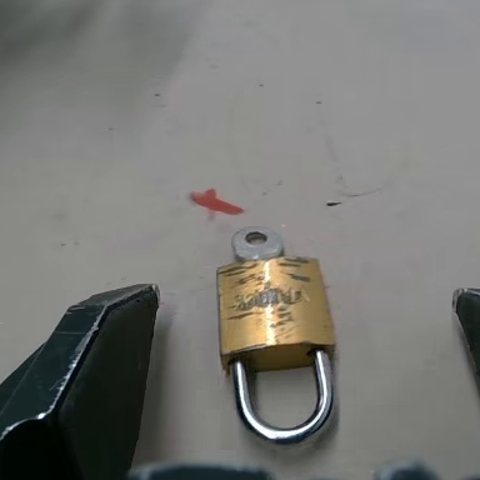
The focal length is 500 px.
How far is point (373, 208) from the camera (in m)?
0.14
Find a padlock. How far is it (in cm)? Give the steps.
Location: (274, 319)
Opposite edges: (219, 337), (333, 333)
Apparent span = sqrt((333 - 219)**2 + (337 - 333)**2) = 114 px
True span ~ 2.4 cm
Depth = focal length * true span / apparent span = 500 * 2.4 / 114 = 10.5 cm
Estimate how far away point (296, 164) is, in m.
0.15
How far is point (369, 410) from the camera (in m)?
0.10
